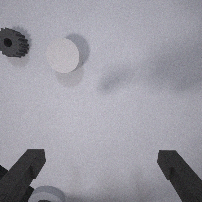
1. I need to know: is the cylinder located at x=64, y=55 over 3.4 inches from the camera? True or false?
true
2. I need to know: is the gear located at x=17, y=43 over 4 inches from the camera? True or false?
true
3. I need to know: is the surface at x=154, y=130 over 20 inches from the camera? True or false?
false
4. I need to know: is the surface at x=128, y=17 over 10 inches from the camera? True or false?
false
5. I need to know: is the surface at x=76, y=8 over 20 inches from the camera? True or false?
false
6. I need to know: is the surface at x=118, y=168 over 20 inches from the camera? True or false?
false
